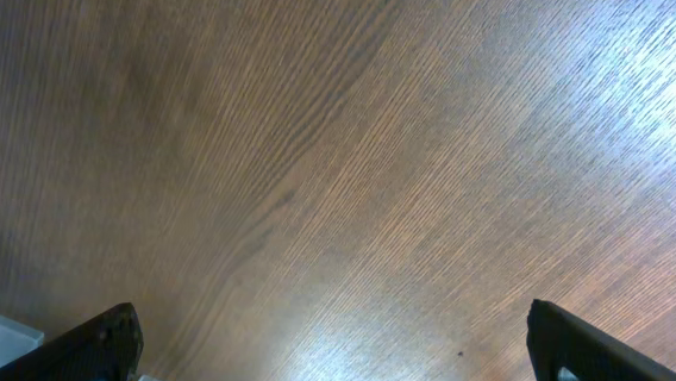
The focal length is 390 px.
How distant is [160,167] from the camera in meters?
0.277

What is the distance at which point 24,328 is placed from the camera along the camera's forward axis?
36.3 cm

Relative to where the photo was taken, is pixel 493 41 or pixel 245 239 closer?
pixel 493 41

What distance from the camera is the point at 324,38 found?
0.748 feet

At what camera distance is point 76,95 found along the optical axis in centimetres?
25.7

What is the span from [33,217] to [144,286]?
0.346 feet

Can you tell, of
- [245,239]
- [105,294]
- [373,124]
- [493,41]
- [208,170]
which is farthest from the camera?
[105,294]

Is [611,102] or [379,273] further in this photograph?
[379,273]

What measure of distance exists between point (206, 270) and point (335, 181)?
5.41 inches

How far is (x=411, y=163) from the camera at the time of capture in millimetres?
260

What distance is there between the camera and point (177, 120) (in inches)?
10.19

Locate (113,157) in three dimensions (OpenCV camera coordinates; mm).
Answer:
(-165, -24, 276)

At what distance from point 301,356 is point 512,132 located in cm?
26.0

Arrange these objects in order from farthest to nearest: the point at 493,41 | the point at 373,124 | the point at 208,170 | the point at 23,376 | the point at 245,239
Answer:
1. the point at 245,239
2. the point at 208,170
3. the point at 373,124
4. the point at 493,41
5. the point at 23,376

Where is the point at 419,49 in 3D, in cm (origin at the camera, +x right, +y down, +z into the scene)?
(4.8, -8.3, 22.7)

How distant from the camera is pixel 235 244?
0.302 meters

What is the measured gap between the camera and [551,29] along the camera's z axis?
0.217 meters

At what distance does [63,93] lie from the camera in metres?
0.257

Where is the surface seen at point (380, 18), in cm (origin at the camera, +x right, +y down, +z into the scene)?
(2.4, -9.9, 22.1)

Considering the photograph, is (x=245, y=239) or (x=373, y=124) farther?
(x=245, y=239)

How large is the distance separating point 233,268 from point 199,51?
16.9 centimetres

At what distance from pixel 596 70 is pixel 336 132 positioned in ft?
0.513
